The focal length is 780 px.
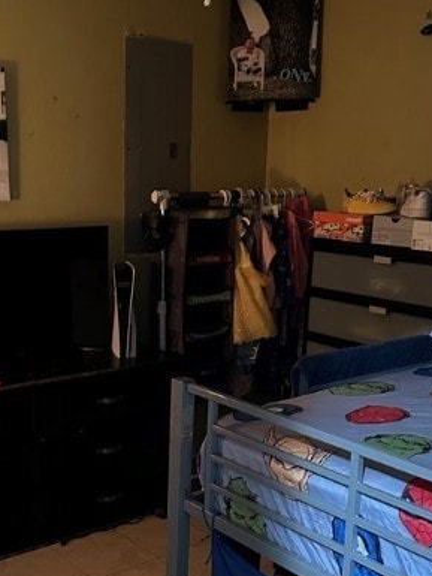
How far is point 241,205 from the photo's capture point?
12.6 ft

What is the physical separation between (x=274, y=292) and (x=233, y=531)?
2.19m

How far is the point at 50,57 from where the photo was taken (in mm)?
3522

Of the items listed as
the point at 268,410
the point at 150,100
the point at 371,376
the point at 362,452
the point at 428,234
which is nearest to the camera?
the point at 362,452

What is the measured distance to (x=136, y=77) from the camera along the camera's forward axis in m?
3.81

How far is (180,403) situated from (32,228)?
1.89 meters

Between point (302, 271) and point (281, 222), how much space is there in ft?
0.85

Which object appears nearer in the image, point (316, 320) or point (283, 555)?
point (283, 555)

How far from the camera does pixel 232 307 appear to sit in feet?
12.6

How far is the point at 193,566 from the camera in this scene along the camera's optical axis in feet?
10.3

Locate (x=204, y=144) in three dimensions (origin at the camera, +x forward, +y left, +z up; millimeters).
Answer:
(4117, 67, 720)

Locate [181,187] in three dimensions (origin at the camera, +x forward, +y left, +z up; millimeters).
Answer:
(4048, 179, 498)

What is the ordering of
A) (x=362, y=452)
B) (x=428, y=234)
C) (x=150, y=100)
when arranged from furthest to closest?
(x=150, y=100), (x=428, y=234), (x=362, y=452)

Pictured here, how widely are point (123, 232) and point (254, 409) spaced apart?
2.32m

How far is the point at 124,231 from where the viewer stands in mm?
3856

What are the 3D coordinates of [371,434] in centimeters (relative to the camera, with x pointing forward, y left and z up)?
(165, -33, -31)

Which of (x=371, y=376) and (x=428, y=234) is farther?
(x=428, y=234)

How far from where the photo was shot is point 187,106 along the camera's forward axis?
13.2ft

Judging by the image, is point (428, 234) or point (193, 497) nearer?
point (193, 497)

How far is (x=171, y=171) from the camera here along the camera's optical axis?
4000 millimetres

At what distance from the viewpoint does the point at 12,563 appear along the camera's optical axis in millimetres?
3118

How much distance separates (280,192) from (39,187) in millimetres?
1226

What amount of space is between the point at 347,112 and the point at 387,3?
1.64ft
